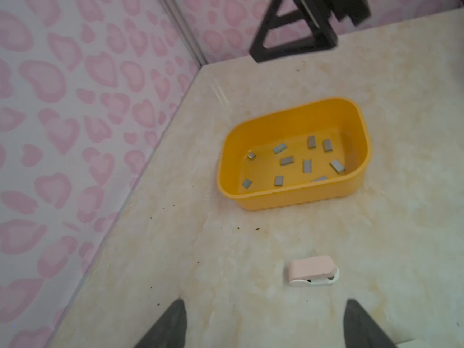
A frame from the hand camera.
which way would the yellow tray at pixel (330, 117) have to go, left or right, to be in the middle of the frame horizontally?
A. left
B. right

A.

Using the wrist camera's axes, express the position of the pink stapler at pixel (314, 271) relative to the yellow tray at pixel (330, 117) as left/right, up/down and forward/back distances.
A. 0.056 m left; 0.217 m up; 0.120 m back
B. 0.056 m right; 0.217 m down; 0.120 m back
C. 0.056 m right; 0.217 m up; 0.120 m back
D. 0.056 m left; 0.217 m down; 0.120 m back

D.

